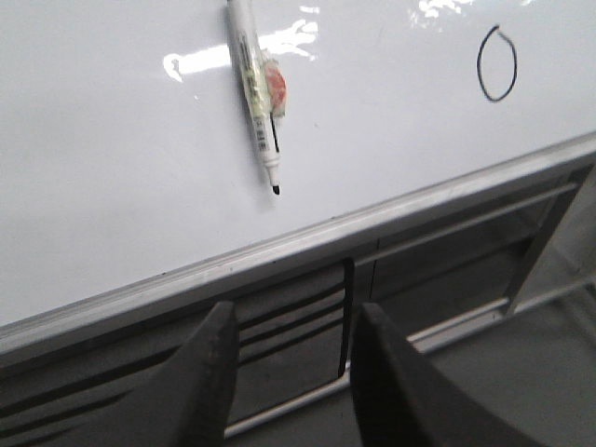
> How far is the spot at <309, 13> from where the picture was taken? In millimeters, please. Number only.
323
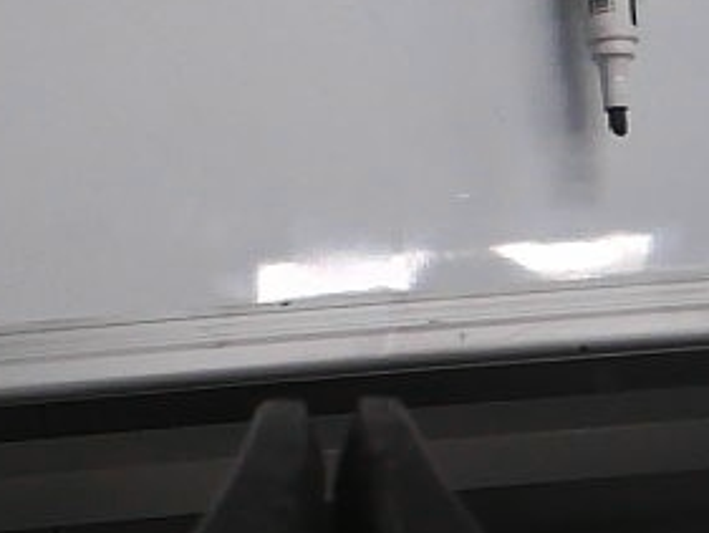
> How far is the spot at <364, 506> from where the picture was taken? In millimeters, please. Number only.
95
